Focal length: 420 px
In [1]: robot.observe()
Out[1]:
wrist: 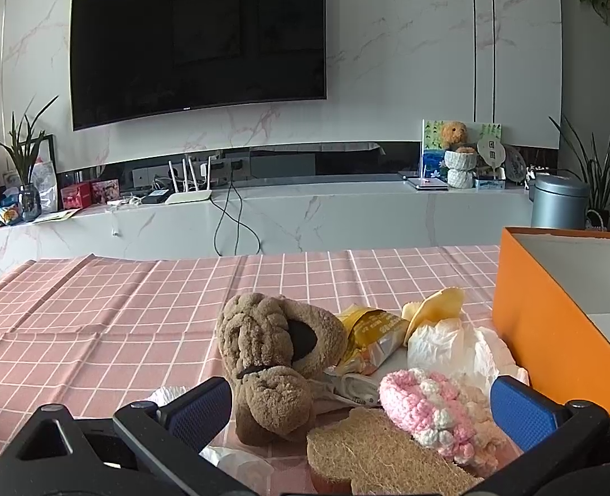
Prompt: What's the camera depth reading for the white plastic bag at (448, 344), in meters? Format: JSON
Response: {"value_m": 0.362}

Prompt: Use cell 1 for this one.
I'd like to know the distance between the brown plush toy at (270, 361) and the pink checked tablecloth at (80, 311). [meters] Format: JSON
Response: {"value_m": 0.399}

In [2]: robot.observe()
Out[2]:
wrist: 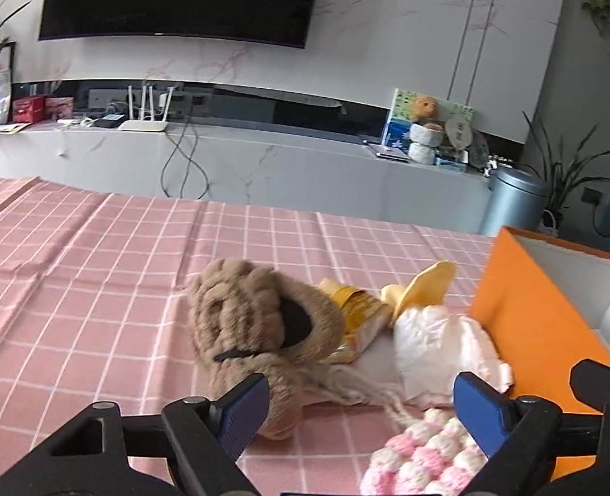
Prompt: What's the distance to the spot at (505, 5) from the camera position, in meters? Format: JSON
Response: {"value_m": 1.540}

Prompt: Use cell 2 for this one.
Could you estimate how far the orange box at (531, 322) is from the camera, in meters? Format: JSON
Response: {"value_m": 0.312}

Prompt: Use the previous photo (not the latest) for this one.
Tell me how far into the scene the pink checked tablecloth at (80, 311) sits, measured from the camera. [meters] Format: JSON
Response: {"value_m": 0.552}

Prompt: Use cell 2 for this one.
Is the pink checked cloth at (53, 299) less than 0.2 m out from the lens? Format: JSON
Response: {"value": false}

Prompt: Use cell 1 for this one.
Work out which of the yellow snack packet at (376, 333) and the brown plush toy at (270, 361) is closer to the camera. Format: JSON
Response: {"value": "brown plush toy"}

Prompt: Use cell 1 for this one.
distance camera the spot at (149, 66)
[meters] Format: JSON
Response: {"value_m": 1.614}

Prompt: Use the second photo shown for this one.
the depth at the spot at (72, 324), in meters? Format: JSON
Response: {"value_m": 0.337}

